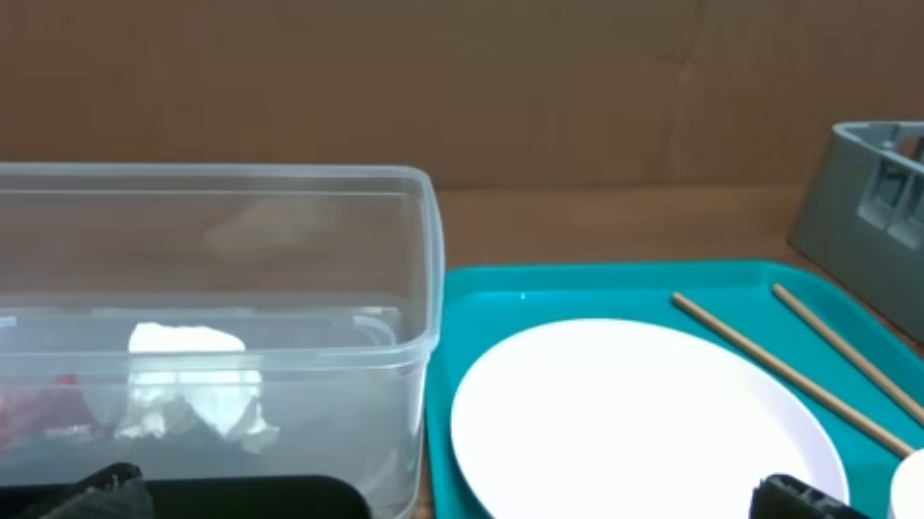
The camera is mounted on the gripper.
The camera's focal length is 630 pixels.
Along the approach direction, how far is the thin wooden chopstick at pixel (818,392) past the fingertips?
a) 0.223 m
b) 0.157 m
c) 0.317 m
a)
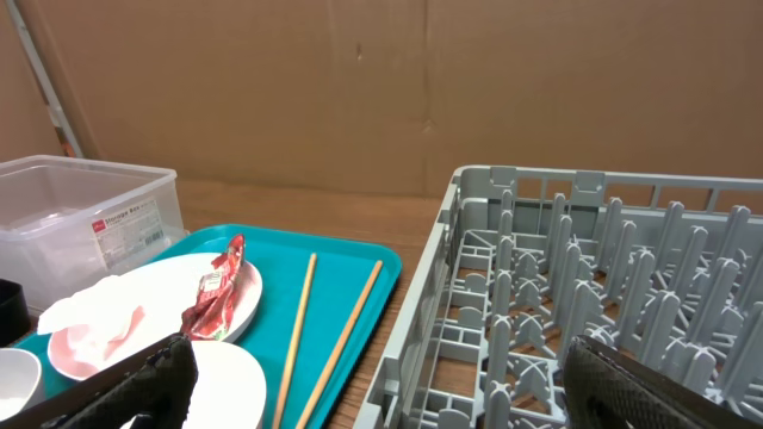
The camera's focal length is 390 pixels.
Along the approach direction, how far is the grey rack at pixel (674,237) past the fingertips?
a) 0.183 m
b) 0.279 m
b)
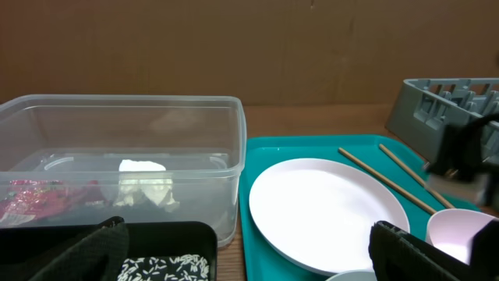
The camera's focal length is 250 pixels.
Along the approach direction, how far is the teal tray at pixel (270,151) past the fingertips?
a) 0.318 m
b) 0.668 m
a)
